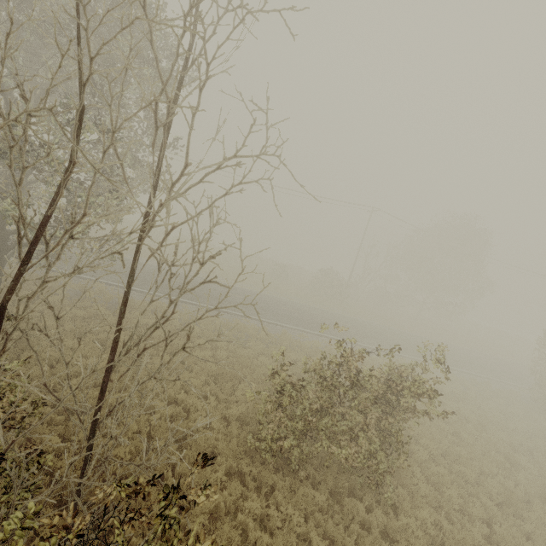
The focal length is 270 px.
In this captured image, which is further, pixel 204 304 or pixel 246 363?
pixel 204 304

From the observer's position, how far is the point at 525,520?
30.0 ft

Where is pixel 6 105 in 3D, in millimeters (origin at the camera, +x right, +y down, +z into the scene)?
(-8812, -5541, 9023)

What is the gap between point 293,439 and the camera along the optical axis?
7406 mm

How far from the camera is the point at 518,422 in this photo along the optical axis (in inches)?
610

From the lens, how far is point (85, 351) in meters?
10.5

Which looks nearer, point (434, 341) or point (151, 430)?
point (151, 430)

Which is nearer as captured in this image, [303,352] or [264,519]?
[264,519]

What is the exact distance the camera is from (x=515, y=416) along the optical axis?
1703 cm

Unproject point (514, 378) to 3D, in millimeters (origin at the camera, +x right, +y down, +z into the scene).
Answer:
(21442, 9341, 24203)

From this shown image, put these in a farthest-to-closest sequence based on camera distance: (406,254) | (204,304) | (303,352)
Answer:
(406,254), (204,304), (303,352)

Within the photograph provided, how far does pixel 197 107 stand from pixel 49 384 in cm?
966

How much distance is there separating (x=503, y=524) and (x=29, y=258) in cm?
1416

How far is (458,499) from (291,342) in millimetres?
10509

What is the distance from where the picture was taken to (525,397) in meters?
21.0

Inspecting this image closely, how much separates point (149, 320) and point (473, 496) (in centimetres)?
1519

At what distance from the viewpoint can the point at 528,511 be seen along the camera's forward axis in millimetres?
9859

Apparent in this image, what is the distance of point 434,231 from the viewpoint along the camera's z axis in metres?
33.9

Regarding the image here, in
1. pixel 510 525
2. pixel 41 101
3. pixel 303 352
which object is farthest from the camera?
pixel 303 352

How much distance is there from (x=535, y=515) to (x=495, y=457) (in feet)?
9.50

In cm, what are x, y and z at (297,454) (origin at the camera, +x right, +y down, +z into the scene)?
(66, 494, 744)
